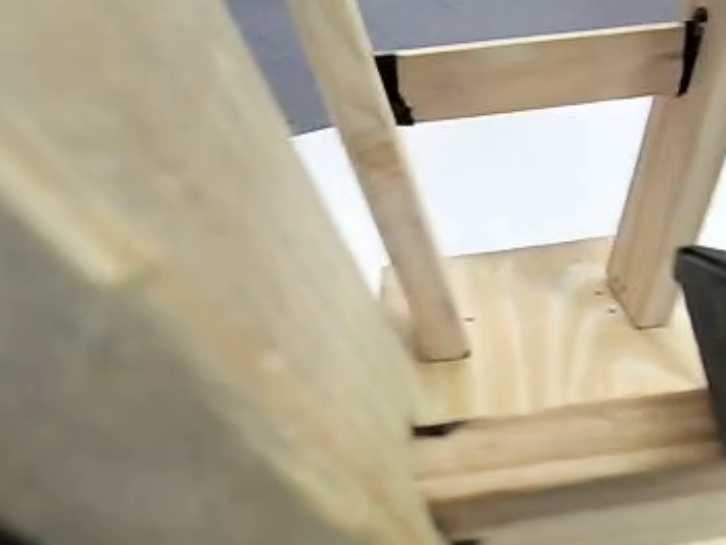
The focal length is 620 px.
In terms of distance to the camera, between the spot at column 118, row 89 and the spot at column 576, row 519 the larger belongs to the spot at column 576, row 519.
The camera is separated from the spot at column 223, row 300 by 2.5 inches.
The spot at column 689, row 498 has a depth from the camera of 3.4 inches.
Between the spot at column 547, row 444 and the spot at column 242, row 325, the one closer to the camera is the spot at column 242, row 325.
